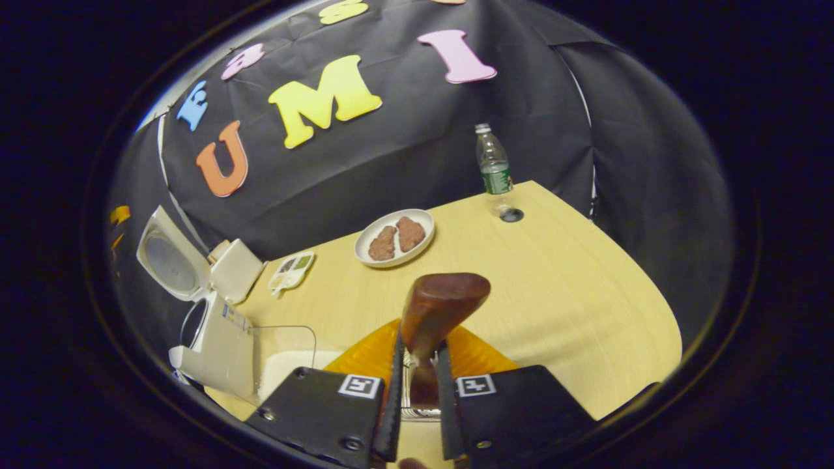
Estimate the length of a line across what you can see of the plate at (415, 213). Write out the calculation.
Real span ≈ 20.3 cm
Edges: (355, 252), (434, 225)
Span in pixels = √((434 - 355)² + (252 - 225)²) = 83 px
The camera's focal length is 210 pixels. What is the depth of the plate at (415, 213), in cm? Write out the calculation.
Depth = focal length × real span / span in pixels = 210 × 20.3 / 83 = 51.4 cm
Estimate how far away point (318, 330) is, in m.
0.328
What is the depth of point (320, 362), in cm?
25.7
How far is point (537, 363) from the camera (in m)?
0.169
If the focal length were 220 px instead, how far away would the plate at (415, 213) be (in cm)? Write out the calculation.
Depth = focal length × real span / span in pixels = 220 × 20.3 / 83 = 53.8 cm
